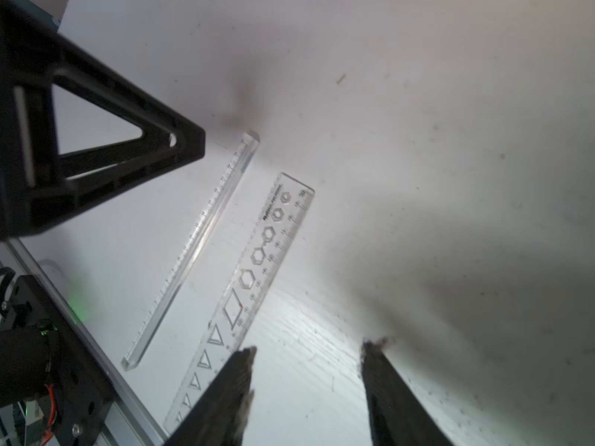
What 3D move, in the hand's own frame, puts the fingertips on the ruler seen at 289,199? The gripper should go 0.011 metres left, 0.023 metres up and 0.099 metres forward.
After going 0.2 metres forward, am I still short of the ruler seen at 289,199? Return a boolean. false
